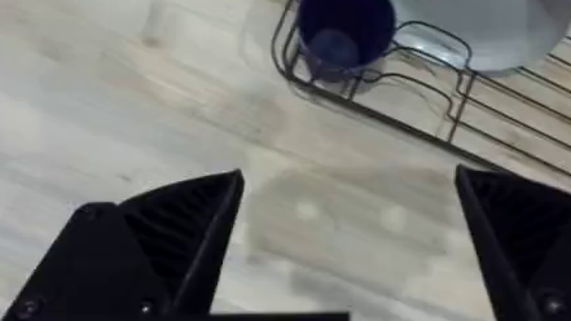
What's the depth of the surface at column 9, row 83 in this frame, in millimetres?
~458 millimetres.
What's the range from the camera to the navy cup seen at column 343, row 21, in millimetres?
~428 millimetres.
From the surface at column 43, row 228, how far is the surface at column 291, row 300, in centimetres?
~23.5 centimetres.
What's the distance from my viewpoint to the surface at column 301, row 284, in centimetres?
~46.6 centimetres.
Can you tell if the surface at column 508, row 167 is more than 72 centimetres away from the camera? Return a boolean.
False
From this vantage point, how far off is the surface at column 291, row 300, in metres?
~0.466 metres.
